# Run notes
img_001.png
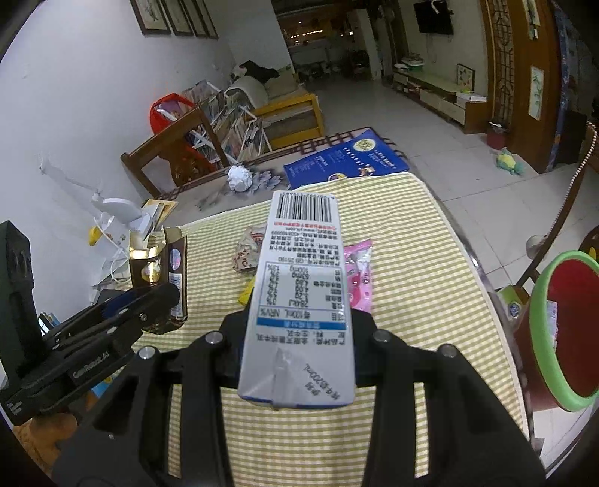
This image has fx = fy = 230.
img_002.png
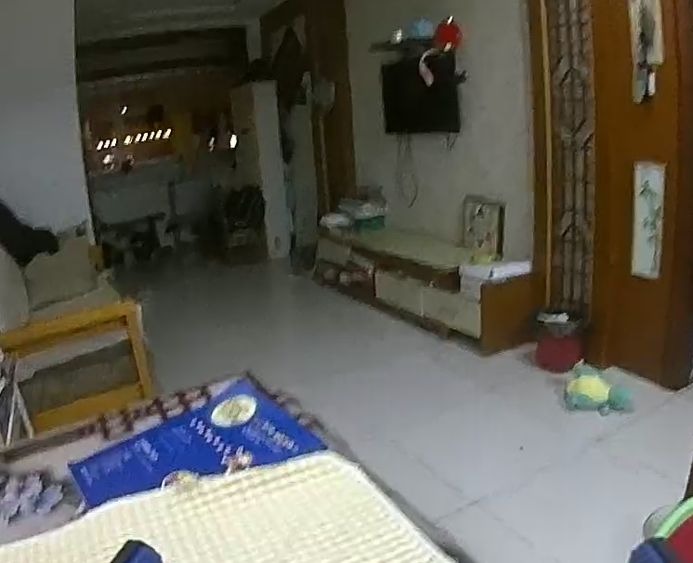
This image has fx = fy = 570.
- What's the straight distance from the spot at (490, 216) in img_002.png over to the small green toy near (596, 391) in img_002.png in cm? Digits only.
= 127.9
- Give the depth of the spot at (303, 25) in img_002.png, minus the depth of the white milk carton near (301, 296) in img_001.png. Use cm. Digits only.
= 442.6
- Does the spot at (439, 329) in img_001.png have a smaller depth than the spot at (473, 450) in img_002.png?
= yes
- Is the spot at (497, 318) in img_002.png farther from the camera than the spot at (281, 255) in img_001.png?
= yes
